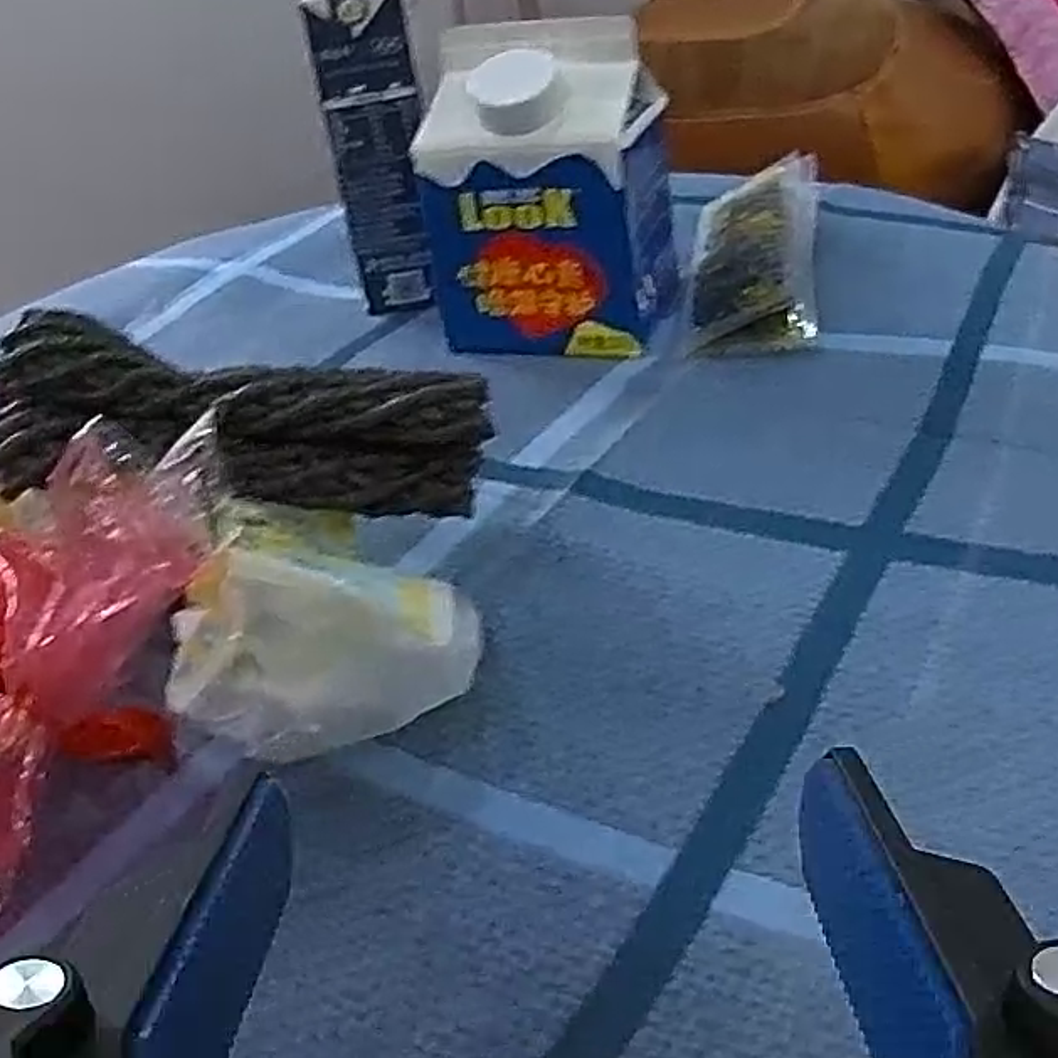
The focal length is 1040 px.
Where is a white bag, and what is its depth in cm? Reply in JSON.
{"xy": [332, 660], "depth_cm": 18.4}
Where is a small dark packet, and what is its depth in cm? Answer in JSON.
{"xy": [752, 256], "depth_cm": 36.4}
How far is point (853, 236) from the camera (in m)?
0.399
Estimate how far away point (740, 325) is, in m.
0.344
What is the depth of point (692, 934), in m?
0.167
